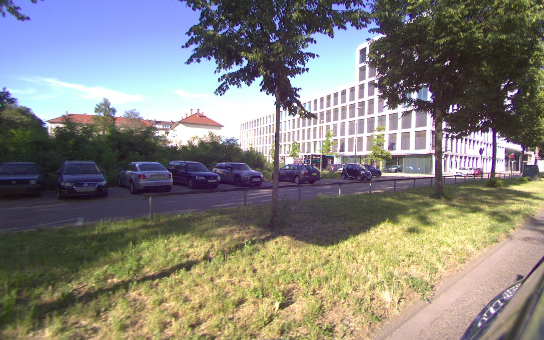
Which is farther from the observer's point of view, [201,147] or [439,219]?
[201,147]

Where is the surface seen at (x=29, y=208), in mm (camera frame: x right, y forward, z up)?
(-7981, 9406, -1353)

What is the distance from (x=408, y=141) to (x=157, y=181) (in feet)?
145

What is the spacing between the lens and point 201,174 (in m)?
15.4

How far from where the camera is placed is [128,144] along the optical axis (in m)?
21.7

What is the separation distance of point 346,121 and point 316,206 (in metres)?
54.9

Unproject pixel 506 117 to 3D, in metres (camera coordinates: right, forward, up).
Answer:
(14.73, 17.38, 2.93)

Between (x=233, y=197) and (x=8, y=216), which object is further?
(x=233, y=197)

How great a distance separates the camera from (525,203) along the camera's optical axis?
10.5 metres

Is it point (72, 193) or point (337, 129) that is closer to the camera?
point (72, 193)

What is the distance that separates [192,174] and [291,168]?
865cm

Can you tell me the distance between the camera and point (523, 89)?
17.3m

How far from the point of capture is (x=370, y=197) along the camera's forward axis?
10.5 m

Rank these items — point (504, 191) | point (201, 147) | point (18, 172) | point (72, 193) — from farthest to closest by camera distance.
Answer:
point (201, 147) > point (504, 191) > point (18, 172) > point (72, 193)

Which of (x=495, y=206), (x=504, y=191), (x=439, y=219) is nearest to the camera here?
(x=439, y=219)

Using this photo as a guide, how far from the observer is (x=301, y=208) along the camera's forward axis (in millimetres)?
7876

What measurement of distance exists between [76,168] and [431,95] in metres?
16.7

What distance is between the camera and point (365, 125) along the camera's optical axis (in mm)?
54981

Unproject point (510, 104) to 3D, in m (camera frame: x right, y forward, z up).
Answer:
(15.68, 18.24, 3.89)

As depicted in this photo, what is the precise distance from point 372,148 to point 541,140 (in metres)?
21.4

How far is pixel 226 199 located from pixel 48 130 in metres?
16.7

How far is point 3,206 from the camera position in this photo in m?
9.83

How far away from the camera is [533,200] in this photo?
1146 centimetres
